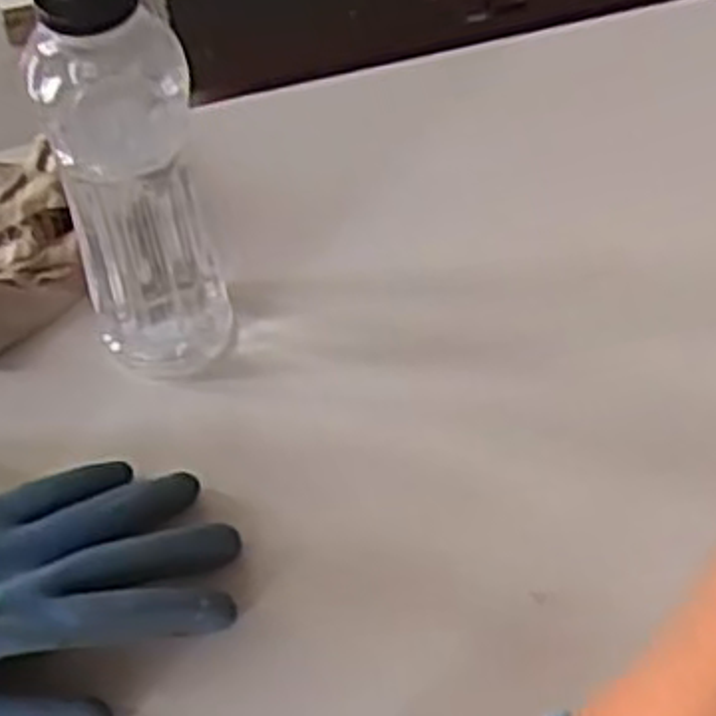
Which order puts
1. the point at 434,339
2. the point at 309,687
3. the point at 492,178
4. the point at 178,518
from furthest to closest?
the point at 492,178
the point at 434,339
the point at 178,518
the point at 309,687

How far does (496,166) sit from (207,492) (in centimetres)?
27.8

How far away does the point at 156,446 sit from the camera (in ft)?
2.015

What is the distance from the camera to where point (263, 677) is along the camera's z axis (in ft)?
1.727

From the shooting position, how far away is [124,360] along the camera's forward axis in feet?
2.108

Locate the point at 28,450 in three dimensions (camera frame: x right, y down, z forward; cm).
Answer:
(-16.7, 4.7, 61.7)

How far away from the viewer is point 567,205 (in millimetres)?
708

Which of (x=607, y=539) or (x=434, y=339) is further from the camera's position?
(x=434, y=339)

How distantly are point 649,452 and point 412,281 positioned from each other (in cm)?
16.4

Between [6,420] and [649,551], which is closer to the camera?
[649,551]

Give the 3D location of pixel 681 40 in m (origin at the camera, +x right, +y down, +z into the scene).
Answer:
(0.210, -0.205, 0.798)

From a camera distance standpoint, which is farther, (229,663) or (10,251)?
(10,251)

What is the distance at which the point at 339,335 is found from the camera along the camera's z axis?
0.652 metres

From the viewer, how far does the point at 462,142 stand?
75.0cm

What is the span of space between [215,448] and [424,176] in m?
0.227

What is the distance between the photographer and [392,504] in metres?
0.586

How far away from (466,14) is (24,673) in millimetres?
1774

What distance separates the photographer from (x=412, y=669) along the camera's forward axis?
20.82 inches

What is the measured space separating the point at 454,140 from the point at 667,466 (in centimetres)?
26.0

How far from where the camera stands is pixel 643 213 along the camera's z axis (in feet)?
2.300

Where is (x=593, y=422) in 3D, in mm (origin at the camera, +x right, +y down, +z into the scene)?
(120, 33, 615)

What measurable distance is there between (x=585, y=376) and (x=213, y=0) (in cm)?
148.1

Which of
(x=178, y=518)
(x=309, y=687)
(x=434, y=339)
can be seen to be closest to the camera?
(x=309, y=687)
